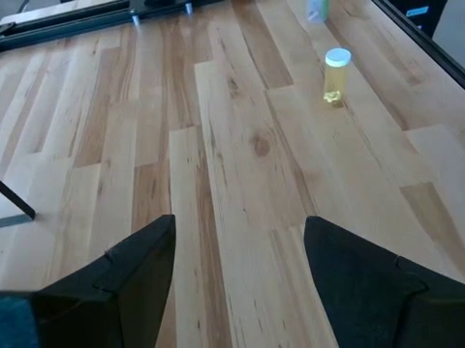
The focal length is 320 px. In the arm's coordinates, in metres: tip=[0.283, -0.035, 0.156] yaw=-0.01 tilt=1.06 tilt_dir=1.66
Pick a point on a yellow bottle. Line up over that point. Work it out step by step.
Yellow bottle: at (337, 56)
Where the gripper would land: (270, 344)
Gap right in the image ≈ 0.105 m
Gap up in the image ≈ 0.272 m
Image right, in the arm's axes = (cos(yaw), sin(yaw)) = (cos(-0.01), sin(-0.01)) = (1.000, -0.010)
Image up, in the arm's axes = (-sin(yaw), cos(yaw)) = (0.010, 1.000)
Move = gap right × image right + gap up × image up = 0.105 × (1.000, -0.010) + 0.272 × (0.010, 1.000) = (0.108, 0.271) m
Goal = tip + move = (0.283, -0.035) + (0.108, 0.271) = (0.391, 0.236) m
Distance to move = √(0.108² + 0.271²) = 0.292 m
Lined up to begin with (within 0.02 m)? 0.292 ≥ 0.02, so no
